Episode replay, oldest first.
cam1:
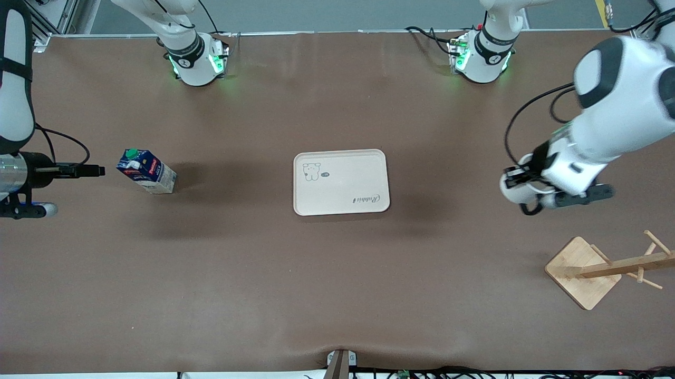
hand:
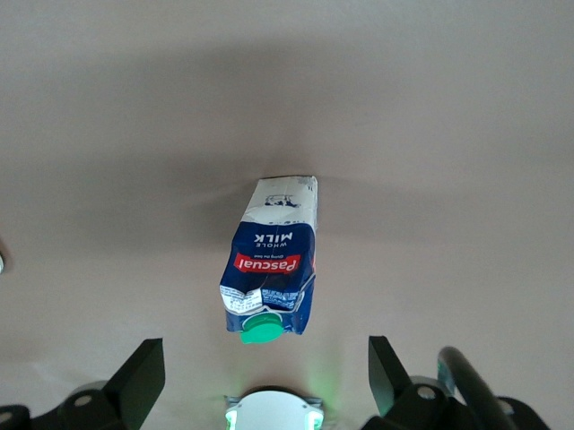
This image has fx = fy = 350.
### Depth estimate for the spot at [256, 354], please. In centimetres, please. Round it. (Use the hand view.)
60

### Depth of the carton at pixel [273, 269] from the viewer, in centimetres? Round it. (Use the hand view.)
29

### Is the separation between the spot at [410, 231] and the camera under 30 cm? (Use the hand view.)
no

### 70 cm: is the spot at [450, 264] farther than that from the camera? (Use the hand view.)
no

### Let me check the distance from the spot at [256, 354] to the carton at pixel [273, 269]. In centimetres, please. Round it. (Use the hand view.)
38

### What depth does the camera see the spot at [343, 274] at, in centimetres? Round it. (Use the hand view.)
50

